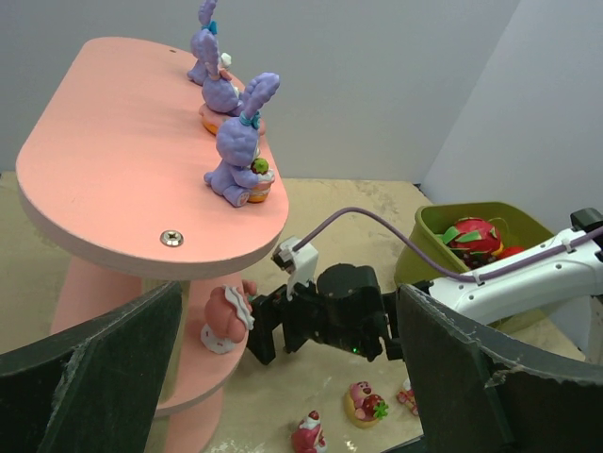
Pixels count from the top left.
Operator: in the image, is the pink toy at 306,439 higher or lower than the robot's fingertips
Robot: lower
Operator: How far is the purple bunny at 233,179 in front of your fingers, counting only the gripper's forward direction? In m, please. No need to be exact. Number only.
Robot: 0.12
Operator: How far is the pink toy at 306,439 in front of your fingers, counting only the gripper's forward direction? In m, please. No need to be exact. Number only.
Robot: 0.03
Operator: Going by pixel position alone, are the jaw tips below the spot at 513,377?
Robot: no
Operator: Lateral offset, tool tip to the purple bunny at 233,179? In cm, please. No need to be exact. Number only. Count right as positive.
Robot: -4
